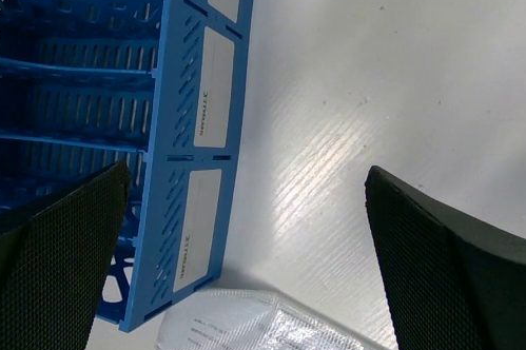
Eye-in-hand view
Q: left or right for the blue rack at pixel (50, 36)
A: left
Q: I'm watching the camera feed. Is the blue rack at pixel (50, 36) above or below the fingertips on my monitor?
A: above
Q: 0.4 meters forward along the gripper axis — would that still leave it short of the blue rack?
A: nope
